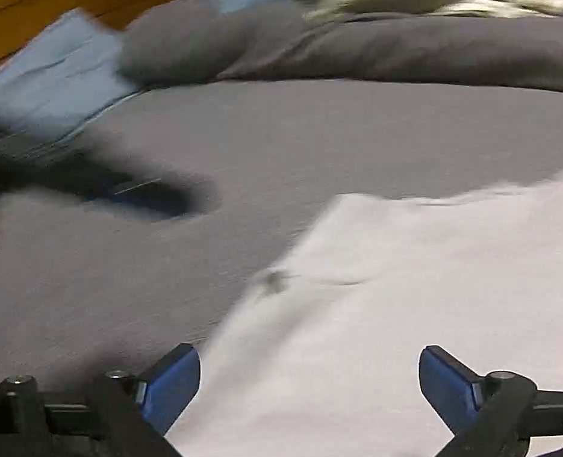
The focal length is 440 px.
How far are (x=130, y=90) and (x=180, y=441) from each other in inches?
45.28

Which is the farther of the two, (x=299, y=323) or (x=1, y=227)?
(x=1, y=227)

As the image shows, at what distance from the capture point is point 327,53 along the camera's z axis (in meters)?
0.89

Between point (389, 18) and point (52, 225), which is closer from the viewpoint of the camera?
point (52, 225)

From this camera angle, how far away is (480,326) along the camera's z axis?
33.5 centimetres

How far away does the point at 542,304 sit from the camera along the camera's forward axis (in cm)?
33.1

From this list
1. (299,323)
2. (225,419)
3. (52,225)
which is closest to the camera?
(225,419)

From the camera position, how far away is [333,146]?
0.68 metres

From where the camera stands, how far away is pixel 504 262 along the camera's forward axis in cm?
38.6

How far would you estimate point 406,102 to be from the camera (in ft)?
2.51

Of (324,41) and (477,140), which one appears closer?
(477,140)

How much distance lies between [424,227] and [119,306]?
0.35m

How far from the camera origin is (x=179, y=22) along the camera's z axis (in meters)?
1.14

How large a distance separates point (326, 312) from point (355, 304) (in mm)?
28

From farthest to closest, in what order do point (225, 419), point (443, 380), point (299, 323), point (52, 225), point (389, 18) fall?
point (389, 18)
point (52, 225)
point (299, 323)
point (225, 419)
point (443, 380)

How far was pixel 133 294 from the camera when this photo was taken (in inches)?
19.54

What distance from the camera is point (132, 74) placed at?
1.16 m

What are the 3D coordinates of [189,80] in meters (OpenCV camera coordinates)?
(-0.244, -0.389, 1.112)

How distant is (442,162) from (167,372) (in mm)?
532

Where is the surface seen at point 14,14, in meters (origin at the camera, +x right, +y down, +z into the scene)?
(-0.970, -0.775, 1.260)

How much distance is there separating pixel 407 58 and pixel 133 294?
64.1 centimetres

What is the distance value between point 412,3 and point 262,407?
94.9cm

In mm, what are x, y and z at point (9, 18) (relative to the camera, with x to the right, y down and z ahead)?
(-980, -753, 1250)
